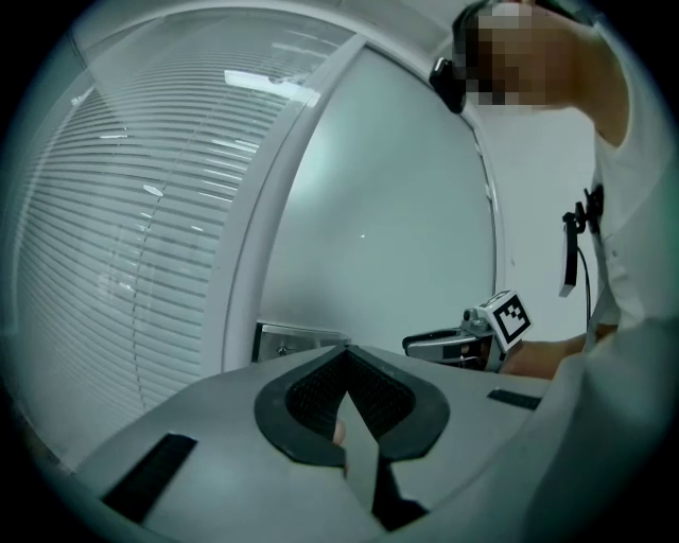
- closer to camera: the spot at pixel (403, 226) or the spot at pixel (240, 267)?
- the spot at pixel (240, 267)
- Measure how far the spot at pixel (442, 216) and the spot at pixel (311, 216) are from each other. Round it.
- about 33 centimeters
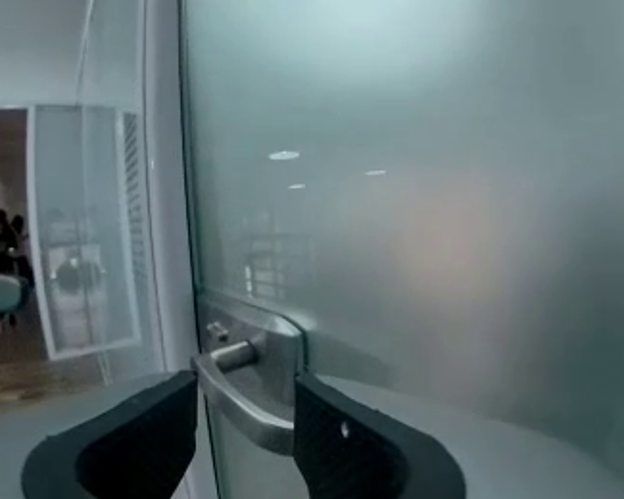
- closer to camera: the spot at pixel (158, 66) or the spot at pixel (52, 229)?
- the spot at pixel (158, 66)
- Measure how far the spot at pixel (158, 66) and the spot at pixel (33, 52) are from each other. Round it.
- about 279 centimeters
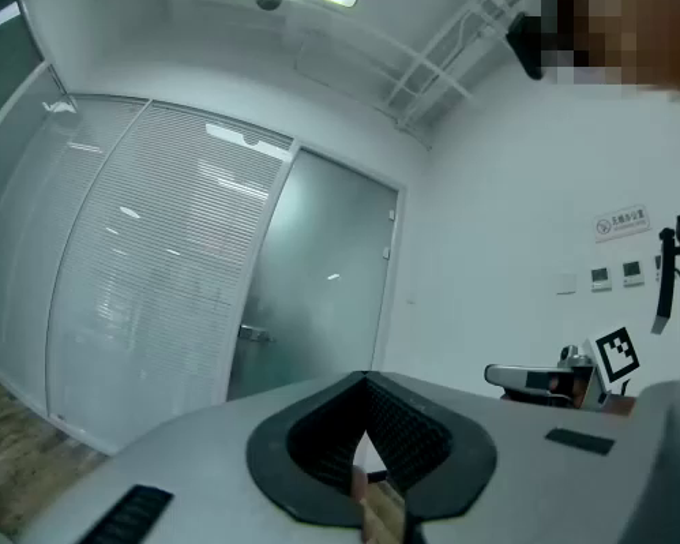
- closer to camera: the spot at pixel (244, 184) or the spot at pixel (383, 231)?
- the spot at pixel (244, 184)
- Measure how far the spot at pixel (453, 361) and the spot at pixel (259, 146) are from each other. Round it.
- about 177 centimeters
